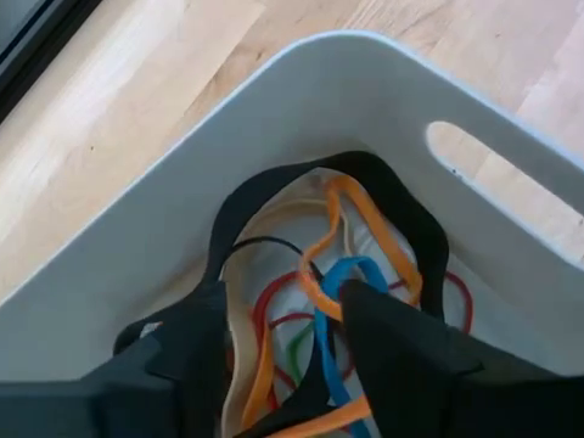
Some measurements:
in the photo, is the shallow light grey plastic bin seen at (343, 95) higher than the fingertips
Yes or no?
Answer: Yes.
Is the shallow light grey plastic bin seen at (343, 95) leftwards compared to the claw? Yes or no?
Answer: No
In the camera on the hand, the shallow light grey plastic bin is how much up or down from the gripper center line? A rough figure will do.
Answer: 2 in up in the tool frame.
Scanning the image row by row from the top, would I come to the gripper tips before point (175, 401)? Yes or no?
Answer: Yes.
